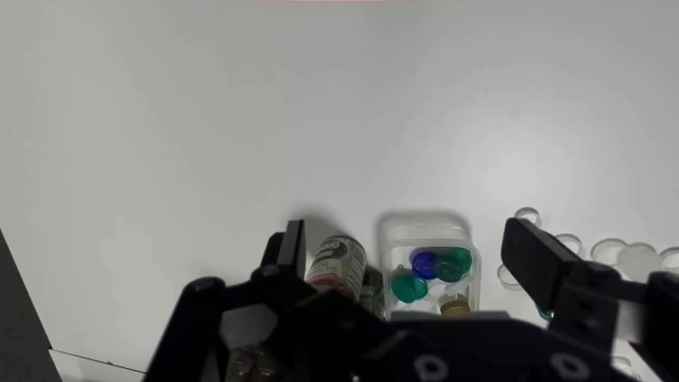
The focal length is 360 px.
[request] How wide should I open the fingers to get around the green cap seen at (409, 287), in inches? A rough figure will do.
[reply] 2
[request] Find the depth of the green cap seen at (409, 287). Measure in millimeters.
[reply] 499
